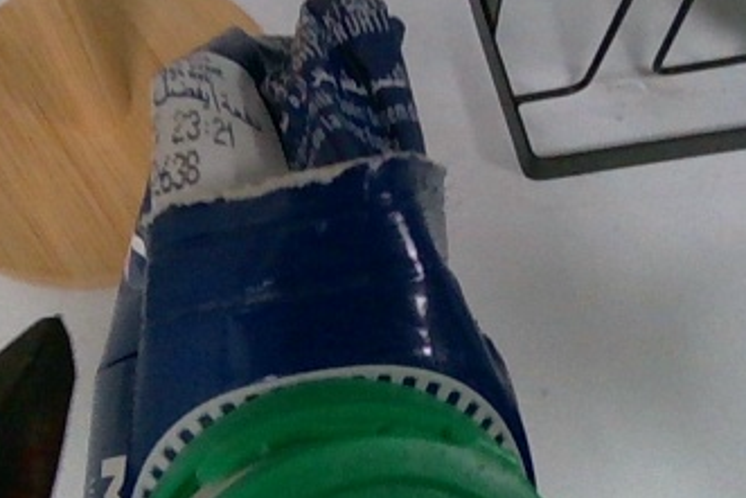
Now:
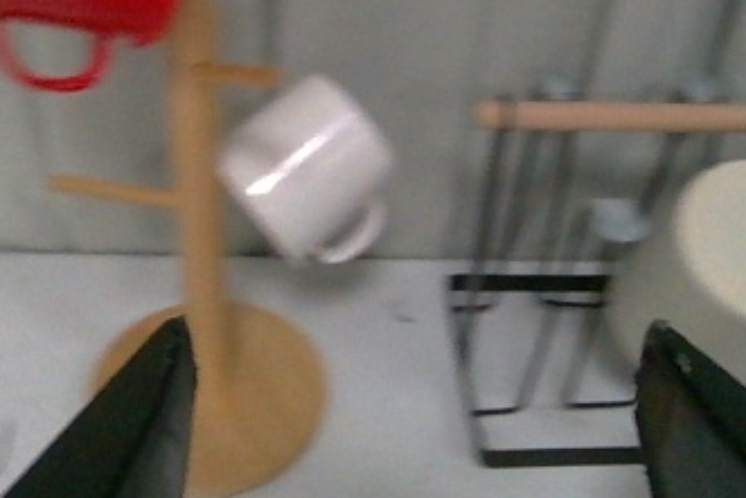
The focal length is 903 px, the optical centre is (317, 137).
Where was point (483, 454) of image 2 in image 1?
[530, 161]
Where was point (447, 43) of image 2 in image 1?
out of view
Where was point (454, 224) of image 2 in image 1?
out of view
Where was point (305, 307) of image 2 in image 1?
out of view
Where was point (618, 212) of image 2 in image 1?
out of view
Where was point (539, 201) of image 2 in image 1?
out of view
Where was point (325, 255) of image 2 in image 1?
out of view
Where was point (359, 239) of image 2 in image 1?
out of view
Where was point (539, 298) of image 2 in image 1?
out of view
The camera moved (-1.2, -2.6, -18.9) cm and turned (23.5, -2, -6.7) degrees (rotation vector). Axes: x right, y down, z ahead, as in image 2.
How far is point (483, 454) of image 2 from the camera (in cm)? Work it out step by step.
Match in image 1: (530, 161)
Lens distortion: small
With the camera's turn undone = (530, 161) rotated by (-23.5, 2, 6.7) degrees = (561, 591)
Shift in y = 591 − 454 = 137 px
Pixels from centre = 591 − 137 = 454 px
Depth = (focal length × move down − pixels from centre × move ahead) / shift = (903 × (-2.6) − 454 × (-18.9)) / 137 = (-2347.8 − (-8580.6)) / 137 = 6232.8 / 137 = 45.5 cm
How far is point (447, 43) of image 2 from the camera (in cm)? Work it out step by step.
Match in image 1: out of view, so can't triangulate
Estimated depth ≈ 45.6 cm
